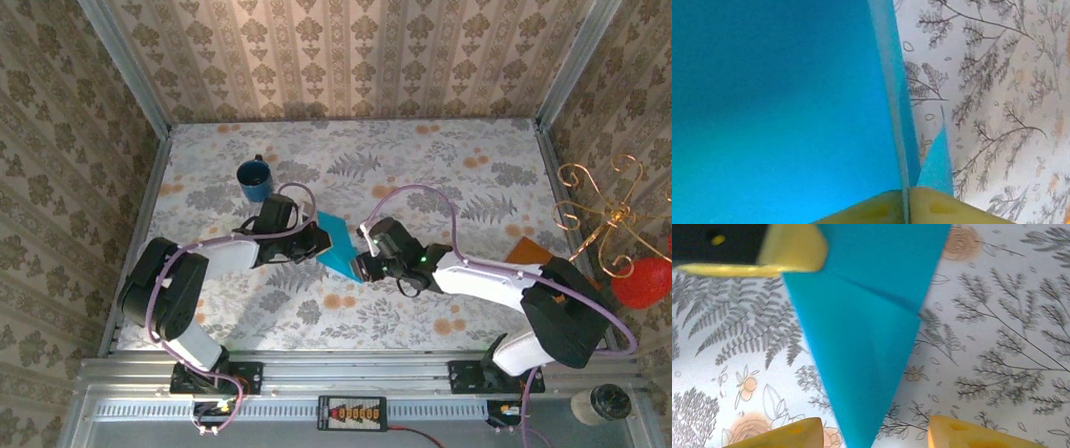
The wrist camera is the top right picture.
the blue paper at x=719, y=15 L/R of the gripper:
left
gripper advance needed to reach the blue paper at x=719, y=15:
20 mm
